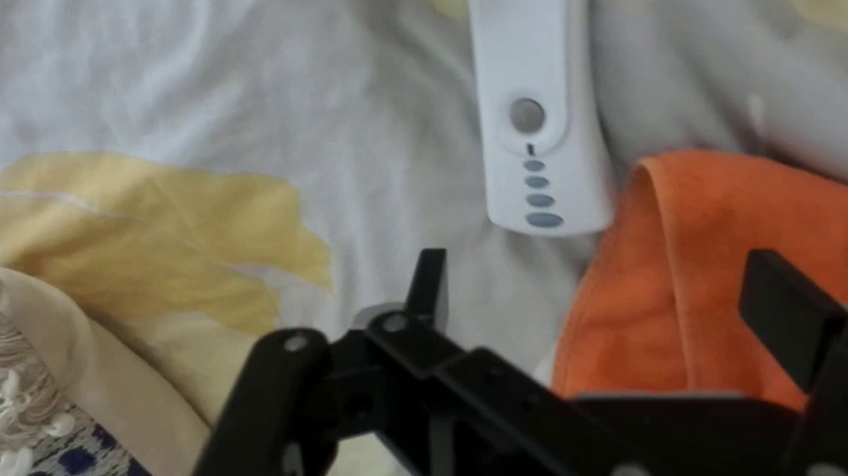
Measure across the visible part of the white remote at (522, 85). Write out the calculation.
Real size ≈ 4.8 cm
Endpoints: (478, 90), (591, 79)
Size in pixels = √((591 − 478)² + (90 − 79)²) = 114 px
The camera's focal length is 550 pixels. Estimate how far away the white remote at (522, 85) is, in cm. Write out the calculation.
Distance from the camera = focal length × real size ÷ size in pixels = 550 × 4.8 ÷ 114 = 23.2 cm
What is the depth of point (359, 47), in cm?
25.0
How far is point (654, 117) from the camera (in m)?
0.231
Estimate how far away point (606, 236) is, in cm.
26.5
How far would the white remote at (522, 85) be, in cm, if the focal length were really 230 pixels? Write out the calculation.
Distance from the camera = focal length × real size ÷ size in pixels = 230 × 4.8 ÷ 114 = 9.7 cm
